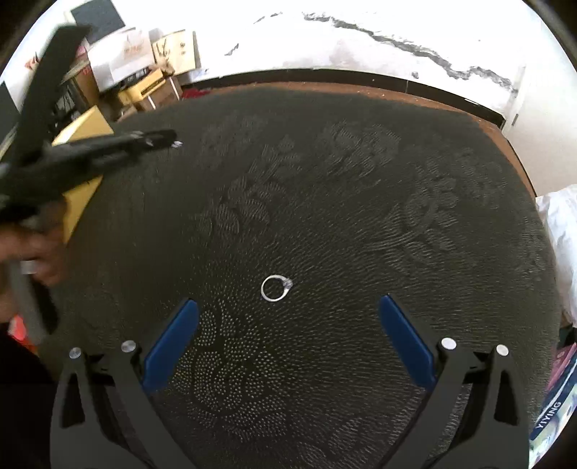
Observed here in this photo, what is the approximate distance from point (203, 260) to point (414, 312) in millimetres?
170

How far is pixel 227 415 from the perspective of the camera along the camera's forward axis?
113 mm

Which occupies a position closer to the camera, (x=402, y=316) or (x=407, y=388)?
(x=402, y=316)

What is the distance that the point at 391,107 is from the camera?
10.16 inches

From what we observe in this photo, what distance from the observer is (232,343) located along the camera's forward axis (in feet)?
0.460

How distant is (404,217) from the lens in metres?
0.171

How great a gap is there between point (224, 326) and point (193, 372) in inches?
1.85

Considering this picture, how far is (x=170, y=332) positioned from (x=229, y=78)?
1745 mm

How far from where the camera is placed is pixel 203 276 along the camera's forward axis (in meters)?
0.168

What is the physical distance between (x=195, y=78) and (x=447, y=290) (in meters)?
1.937

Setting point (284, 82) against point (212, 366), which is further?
point (284, 82)

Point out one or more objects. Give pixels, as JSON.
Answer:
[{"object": "ring", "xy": [275, 287]}]

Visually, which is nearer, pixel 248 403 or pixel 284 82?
pixel 248 403

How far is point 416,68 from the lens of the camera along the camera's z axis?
89.7cm

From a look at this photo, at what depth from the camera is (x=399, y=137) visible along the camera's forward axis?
0.222m

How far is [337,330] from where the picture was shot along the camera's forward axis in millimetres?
137

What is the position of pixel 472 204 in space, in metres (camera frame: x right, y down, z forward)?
(0.187, -0.032, 0.167)

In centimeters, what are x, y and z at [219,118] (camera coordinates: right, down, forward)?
(-10.5, -17.5, 28.4)
